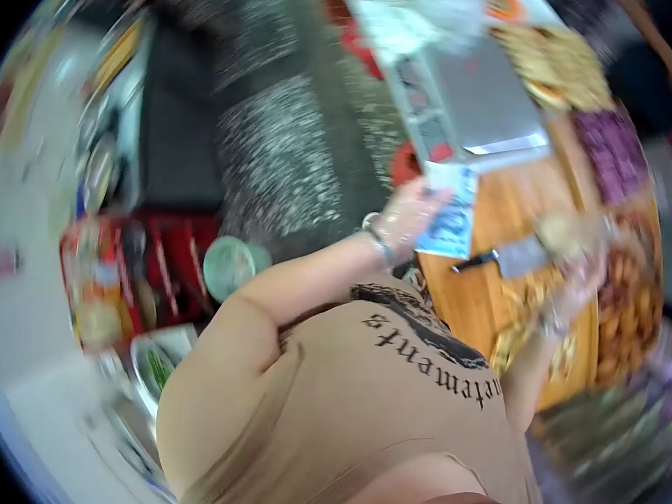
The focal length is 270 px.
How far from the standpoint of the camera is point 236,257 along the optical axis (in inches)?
49.50

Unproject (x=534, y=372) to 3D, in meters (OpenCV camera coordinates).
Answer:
(0.309, 0.192, 0.299)

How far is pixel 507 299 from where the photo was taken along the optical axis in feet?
1.866

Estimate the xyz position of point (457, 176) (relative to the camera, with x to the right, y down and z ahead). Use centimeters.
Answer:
(15.4, -9.8, 30.4)

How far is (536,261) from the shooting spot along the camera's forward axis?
0.525 meters

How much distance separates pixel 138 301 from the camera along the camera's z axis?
34.34 inches

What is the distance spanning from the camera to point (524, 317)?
54.9cm

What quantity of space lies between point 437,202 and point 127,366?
3.845 ft

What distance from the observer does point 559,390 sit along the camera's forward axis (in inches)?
19.67

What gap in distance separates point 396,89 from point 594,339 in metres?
0.928

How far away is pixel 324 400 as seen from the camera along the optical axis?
0.158 meters

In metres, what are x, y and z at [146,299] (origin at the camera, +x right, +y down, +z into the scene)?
(-0.814, 0.195, 0.905)

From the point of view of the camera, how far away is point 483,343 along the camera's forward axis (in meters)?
0.590

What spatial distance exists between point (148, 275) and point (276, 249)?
29.84 inches

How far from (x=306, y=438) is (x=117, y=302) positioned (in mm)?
1126

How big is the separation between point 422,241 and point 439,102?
406mm

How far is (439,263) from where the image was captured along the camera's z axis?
1.948ft

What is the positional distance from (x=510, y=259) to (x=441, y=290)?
0.196 metres
